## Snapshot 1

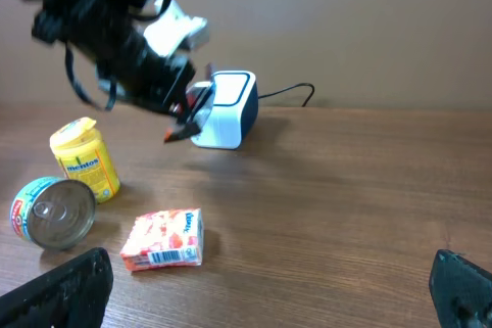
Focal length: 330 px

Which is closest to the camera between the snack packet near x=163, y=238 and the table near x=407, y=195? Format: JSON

{"answer": "snack packet"}

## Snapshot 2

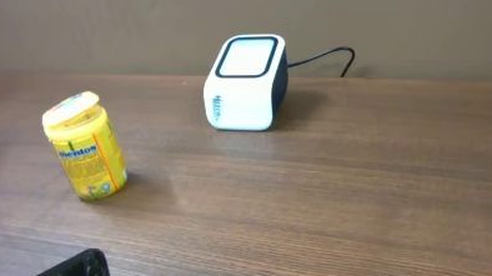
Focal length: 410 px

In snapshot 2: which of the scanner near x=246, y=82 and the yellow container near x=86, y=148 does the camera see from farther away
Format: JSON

{"answer": "scanner"}

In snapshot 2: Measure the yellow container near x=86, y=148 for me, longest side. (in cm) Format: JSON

{"answer_cm": 10.5}

